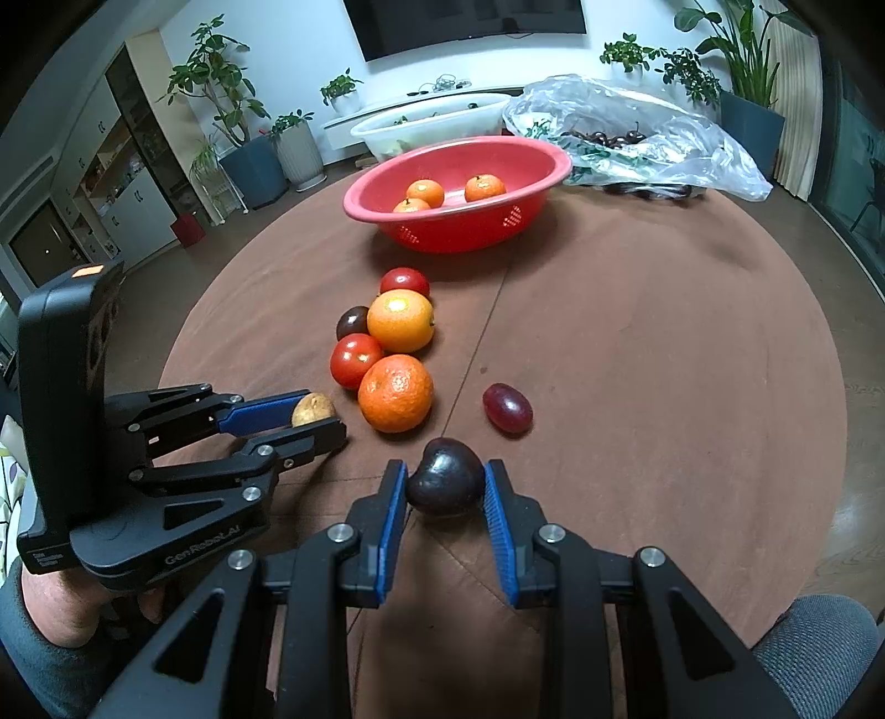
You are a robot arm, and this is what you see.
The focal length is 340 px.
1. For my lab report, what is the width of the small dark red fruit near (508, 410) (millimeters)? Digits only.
19
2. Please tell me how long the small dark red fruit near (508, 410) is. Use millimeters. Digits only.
27
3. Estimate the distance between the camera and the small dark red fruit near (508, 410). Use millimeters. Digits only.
154
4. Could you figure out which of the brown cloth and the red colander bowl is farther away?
red colander bowl
